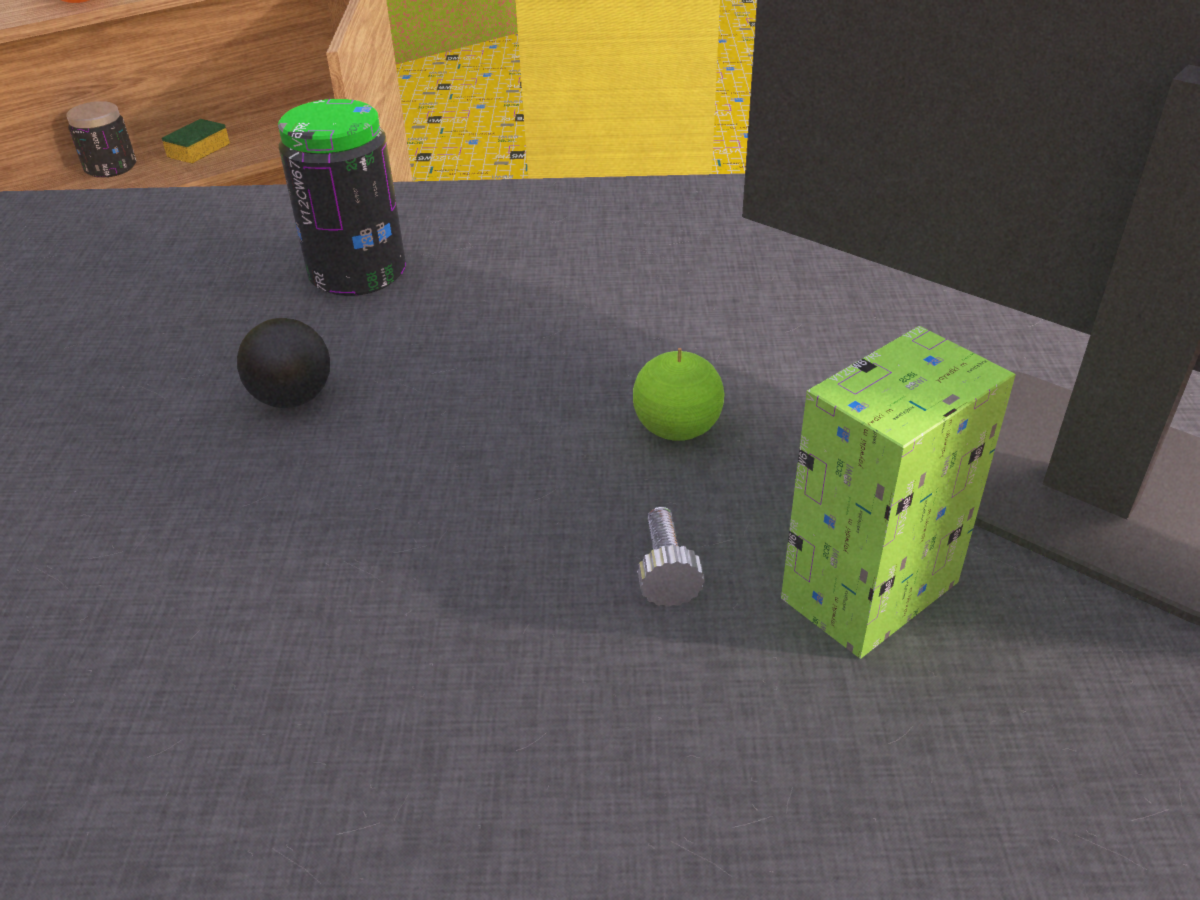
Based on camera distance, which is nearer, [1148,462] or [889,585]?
[889,585]

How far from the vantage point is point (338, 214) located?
0.872 meters

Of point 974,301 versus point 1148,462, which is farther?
point 974,301

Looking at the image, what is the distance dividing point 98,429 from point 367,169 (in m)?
0.289

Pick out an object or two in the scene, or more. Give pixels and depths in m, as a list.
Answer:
- ball (283,362): 0.760 m
- jar (342,195): 0.862 m

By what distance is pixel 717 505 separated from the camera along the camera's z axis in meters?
0.711

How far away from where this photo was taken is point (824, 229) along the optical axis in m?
0.745

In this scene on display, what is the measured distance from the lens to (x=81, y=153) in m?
1.645

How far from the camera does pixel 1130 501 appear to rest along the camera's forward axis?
0.668 m

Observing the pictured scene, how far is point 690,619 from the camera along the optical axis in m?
0.634

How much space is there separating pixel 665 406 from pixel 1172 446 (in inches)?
13.74

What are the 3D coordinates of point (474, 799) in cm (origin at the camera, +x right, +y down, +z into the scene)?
(-6.4, 17.9, 54.5)

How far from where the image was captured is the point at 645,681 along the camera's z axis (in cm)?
60.0

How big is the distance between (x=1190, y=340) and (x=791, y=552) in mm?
250

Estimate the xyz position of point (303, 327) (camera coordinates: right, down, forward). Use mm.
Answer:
(-217, -90, 779)

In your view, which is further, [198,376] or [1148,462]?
[198,376]

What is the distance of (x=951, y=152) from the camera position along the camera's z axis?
656 millimetres

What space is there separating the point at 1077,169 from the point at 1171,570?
24.6cm
